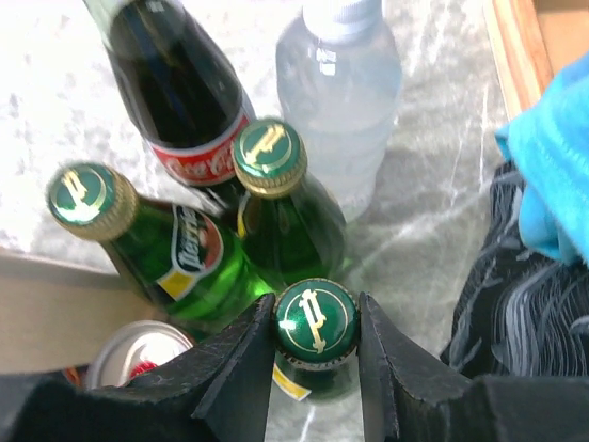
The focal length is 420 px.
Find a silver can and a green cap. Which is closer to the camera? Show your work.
Silver can: pixel (146, 344), depth ≈ 19.1 cm
Green cap: pixel (317, 314), depth ≈ 12.9 cm
Comparison: 12.9 < 19.1
Closer: green cap
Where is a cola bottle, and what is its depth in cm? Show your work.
Position in the image: (187, 101)
Opposite edges: (135, 126), (236, 74)
Size in the image = sqrt((236 - 135)^2 + (126 - 74)^2) = 114 px
Physical size ≈ 5.2 cm
Depth = focal length * physical size / size in the image = 420 * 5.2 / 114 = 19.2 cm
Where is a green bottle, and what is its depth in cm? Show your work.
Position in the image: (181, 261)
Opposite edges: (127, 279), (183, 206)
Size in the image = sqrt((183 - 127)^2 + (279 - 206)^2) = 92 px
Physical size ≈ 4.6 cm
Depth = focal length * physical size / size in the image = 420 * 4.6 / 92 = 21.0 cm
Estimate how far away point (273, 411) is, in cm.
30.8
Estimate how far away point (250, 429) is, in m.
0.10
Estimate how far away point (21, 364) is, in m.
0.19
